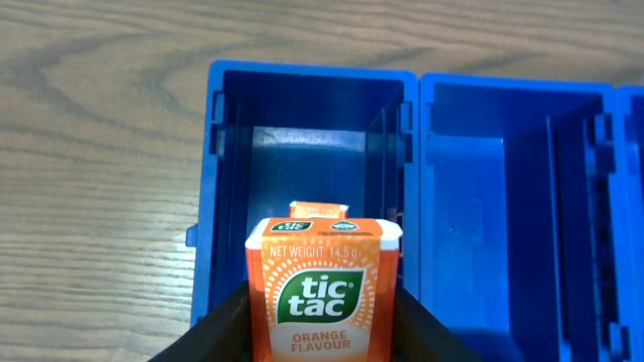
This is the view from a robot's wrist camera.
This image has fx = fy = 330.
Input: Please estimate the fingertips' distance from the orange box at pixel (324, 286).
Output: About 22 millimeters straight-line.
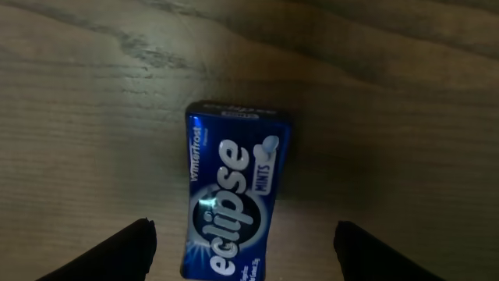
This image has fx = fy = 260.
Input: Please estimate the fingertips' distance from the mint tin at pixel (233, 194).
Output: About 13 millimeters straight-line.
